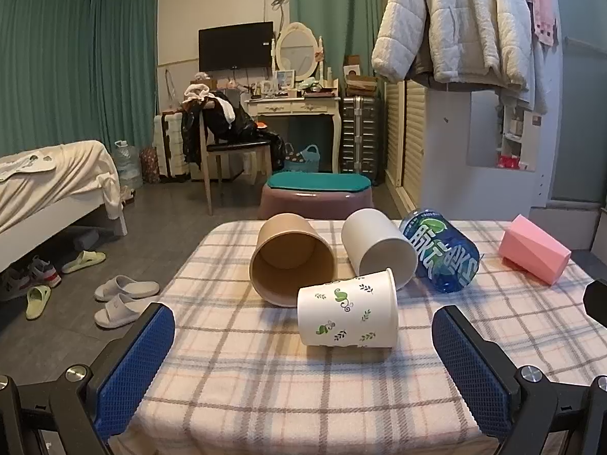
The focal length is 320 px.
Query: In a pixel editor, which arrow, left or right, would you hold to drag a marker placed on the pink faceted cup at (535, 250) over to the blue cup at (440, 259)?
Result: left
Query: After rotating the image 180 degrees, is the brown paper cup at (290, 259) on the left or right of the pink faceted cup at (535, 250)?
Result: right
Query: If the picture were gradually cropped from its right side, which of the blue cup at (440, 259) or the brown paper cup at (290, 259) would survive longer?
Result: the brown paper cup
